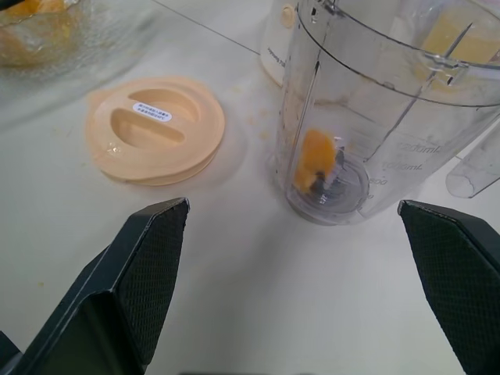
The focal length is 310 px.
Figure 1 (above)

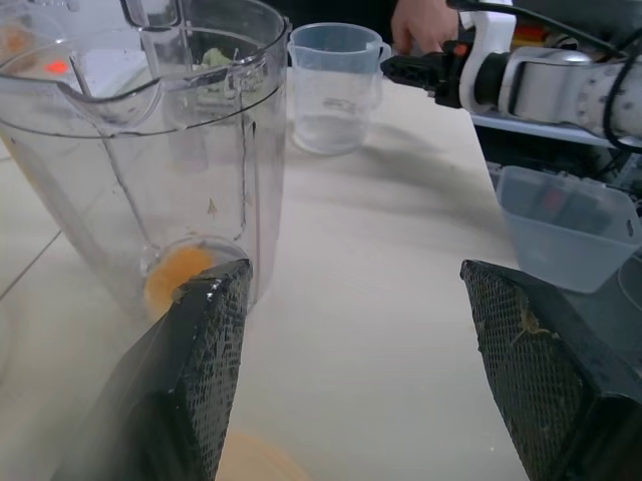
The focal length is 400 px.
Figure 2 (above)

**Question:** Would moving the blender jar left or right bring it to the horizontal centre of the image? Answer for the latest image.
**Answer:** Right

